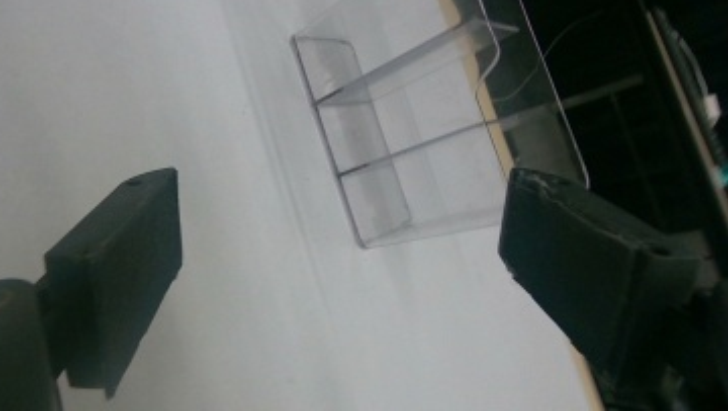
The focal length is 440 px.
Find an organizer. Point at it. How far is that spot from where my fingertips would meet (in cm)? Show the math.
Where the fingertips would meet: at (335, 193), depth ~ 11.2 cm
Organizer: at (431, 90), depth ~ 19.4 cm
Forward = object depth - fingertip depth = 19.4 - 11.2 = 8.2 cm
Right of the fingertips ~ 4.9 cm
Down from the fingertips ~ -4.1 cm
Distance = sqrt(forward**2 + right**2 + down**2) = sqrt(8.2**2 + 4.9**2 + (-4.1)**2) = 10.4 cm
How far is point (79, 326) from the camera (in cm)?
6.5
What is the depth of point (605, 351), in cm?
6.9
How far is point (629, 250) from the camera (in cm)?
6.5
